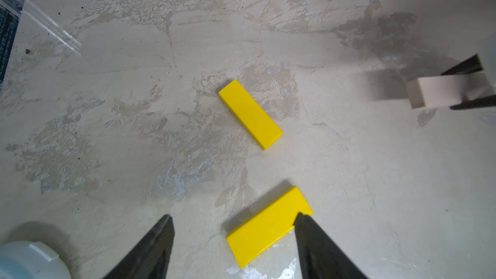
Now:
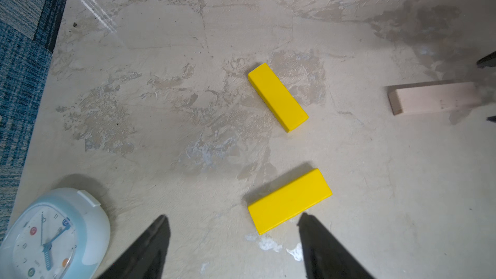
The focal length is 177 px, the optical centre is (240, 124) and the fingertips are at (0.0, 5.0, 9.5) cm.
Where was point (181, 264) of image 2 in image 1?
out of view
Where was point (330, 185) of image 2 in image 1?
[311, 202]
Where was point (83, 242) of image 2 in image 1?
out of view
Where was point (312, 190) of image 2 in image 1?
[293, 210]
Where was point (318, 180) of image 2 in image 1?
[298, 199]
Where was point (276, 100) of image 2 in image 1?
[249, 117]
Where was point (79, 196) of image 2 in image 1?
[31, 250]
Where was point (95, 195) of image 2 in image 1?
[52, 245]
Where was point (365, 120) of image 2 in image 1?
[339, 130]
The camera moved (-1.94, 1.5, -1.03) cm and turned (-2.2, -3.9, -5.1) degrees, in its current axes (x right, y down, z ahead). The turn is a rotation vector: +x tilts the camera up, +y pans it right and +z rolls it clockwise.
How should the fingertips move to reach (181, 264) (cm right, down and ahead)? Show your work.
Same point in image 1: out of view, so can't triangulate
Depth ≈ 19.9 cm
Right of the camera ≈ -6.5 cm
Down from the camera ≈ 14.8 cm
From the fingertips = (right, down, depth) - fingertips = (-6.5, 14.8, 19.9) - (0.0, 5.0, 9.5) = (-6.5, 9.8, 10.4) cm
If I closed now, would that point be between the fingertips? no
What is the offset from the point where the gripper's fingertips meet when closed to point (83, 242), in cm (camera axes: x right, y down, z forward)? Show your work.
Same point in image 1: out of view, so can't triangulate
Depth ≈ 18.0 cm
Right of the camera ≈ -16.0 cm
Down from the camera ≈ 11.3 cm
From the fingertips = (right, down, depth) - fingertips = (-16.0, 11.3, 18.0) - (0.0, 5.0, 9.5) = (-16.0, 6.3, 8.5) cm
If I closed now, would that point be between the fingertips? no
